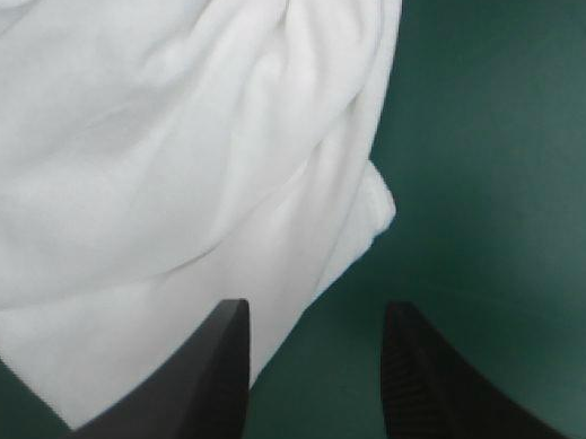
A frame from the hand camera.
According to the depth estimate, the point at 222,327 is 10.4 cm from the camera.
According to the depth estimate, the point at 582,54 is 15.6 cm from the camera.
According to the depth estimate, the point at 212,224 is 16.6 cm from the camera.
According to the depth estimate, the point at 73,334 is 17.7 cm from the camera.
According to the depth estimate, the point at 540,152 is 16.1 cm from the camera.
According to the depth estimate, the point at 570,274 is 16.0 cm from the camera.
